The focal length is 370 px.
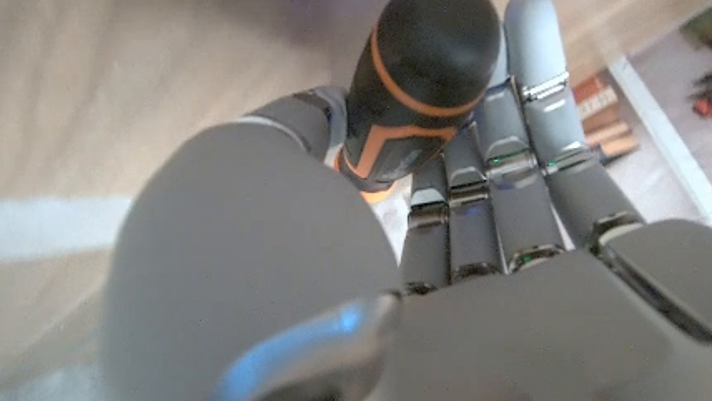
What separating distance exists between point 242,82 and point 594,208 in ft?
0.468

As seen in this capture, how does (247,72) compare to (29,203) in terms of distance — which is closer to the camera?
(247,72)

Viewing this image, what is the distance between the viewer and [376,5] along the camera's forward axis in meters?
0.151

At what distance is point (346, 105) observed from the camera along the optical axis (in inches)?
4.61

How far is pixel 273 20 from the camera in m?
0.138

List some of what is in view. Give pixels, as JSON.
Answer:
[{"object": "orange ring", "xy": [398, 95]}]

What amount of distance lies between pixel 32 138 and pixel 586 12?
0.309m

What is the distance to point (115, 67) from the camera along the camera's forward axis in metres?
0.131

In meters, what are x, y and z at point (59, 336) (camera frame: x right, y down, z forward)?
(-0.358, 0.151, 0.495)

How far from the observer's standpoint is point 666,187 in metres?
0.356

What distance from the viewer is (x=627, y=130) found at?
374 mm

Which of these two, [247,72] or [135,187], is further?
[135,187]

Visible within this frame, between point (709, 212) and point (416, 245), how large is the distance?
396mm

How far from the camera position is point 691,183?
343 mm

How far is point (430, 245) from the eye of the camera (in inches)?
4.59

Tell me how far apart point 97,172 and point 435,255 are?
0.542ft

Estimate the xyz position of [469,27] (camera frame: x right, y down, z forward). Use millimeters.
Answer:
(27, -38, 84)

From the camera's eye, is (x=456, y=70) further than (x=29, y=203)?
No
